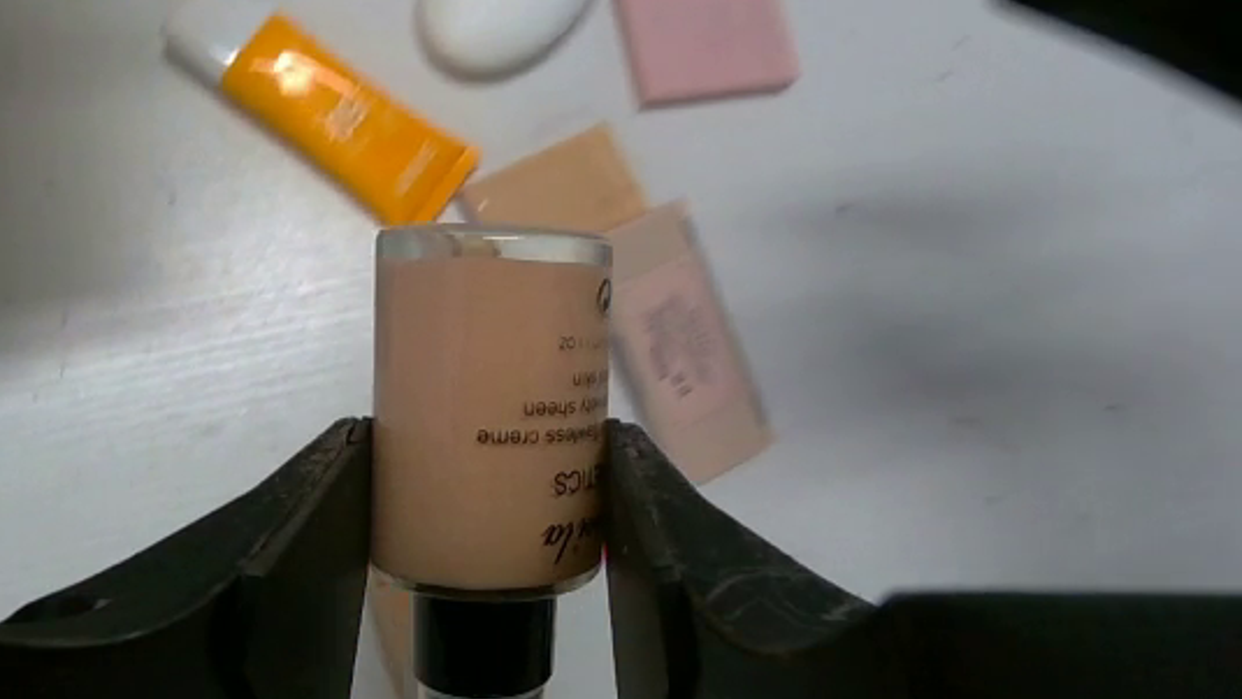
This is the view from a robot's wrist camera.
[INFO] true width of the tube seen at (247, 52): 33 millimetres.
[INFO] the tube seen at (247, 52) end-to-end length: 114 millimetres.
[INFO] distant one of the tube seen at (247, 52), the cream bottle seen at (488, 314): The tube.
[INFO] camera range to the pink square seen at (706, 35): 383 millimetres.
